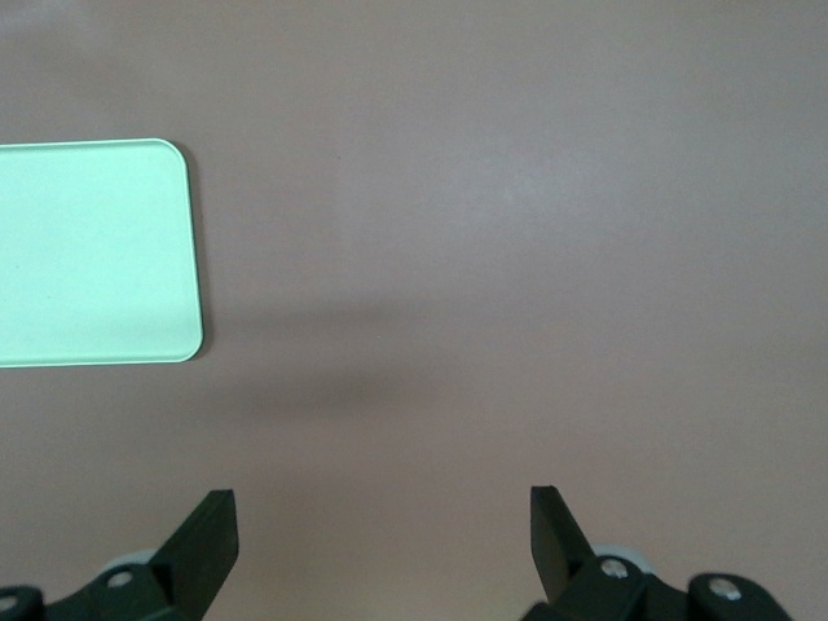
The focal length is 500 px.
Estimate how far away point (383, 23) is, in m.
0.56
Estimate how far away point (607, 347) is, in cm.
60.3
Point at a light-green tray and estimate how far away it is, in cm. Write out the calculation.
Pixel: (98, 278)
Edge pixels: (94, 143), (101, 364)
Size in pixels = √((101 - 94)² + (364 - 143)²) = 221 px
Real size ≈ 26.8 cm
Depth = focal length × real size / size in pixels = 500 × 26.8 / 221 = 60.6 cm
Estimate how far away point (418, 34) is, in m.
0.56
